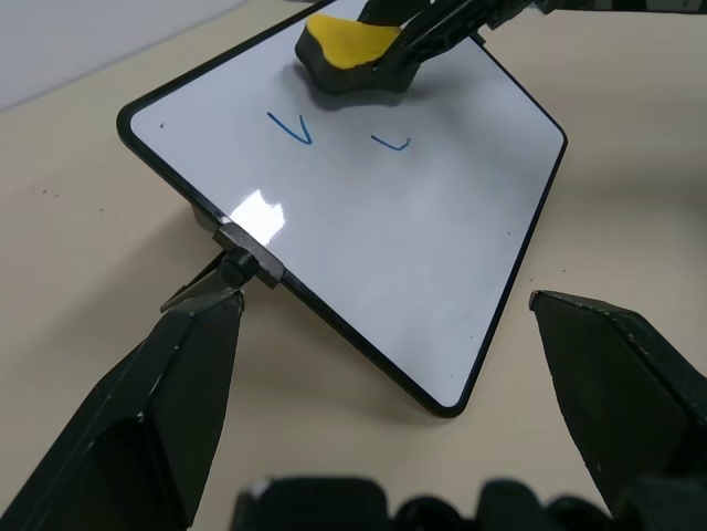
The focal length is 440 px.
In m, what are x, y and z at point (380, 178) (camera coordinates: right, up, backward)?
(0.015, 0.048, -0.236)

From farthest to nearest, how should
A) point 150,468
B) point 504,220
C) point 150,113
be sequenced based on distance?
point 504,220 > point 150,113 > point 150,468

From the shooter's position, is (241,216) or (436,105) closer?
(241,216)

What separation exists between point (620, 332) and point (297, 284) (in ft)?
0.442

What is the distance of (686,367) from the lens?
6.5cm

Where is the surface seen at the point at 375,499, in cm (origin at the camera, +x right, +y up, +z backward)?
(0.2, -2.7, -5.1)

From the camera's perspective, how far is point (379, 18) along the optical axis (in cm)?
25.1

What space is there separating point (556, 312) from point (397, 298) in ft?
0.397

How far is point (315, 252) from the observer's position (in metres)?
0.198

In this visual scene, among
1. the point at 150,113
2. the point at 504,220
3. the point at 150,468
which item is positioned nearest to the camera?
the point at 150,468

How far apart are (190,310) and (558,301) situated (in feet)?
0.244

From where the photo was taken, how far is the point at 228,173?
19.1cm

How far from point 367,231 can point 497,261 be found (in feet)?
0.295

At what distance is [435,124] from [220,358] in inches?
9.15

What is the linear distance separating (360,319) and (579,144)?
0.917ft

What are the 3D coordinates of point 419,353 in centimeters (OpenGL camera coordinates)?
(3.1, -4.0, -20.6)

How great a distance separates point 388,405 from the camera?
0.213 m

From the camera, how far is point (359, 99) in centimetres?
24.9

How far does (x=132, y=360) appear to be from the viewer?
66 mm

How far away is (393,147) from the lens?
249mm

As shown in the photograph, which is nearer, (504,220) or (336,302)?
(336,302)

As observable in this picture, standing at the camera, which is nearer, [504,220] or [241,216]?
[241,216]

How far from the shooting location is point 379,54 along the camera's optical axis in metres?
0.241
